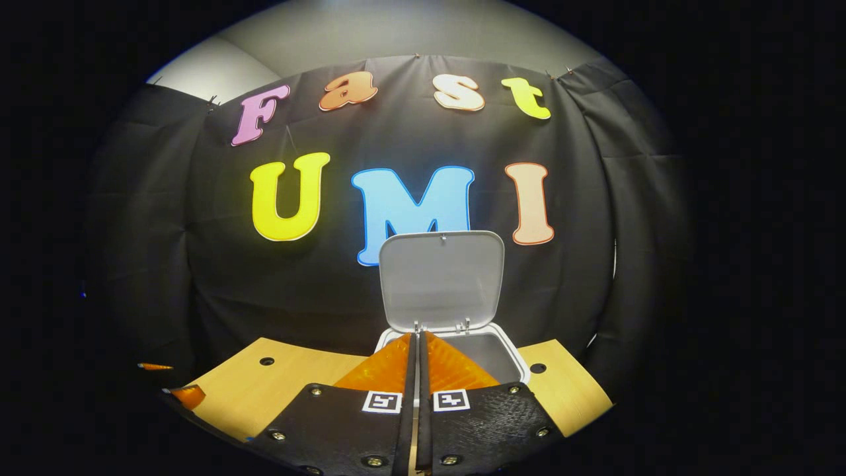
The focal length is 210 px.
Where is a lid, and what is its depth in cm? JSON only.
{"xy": [439, 265], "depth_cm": 29.6}
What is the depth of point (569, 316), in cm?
62.5
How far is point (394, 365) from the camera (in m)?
0.099
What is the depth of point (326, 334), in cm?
57.6
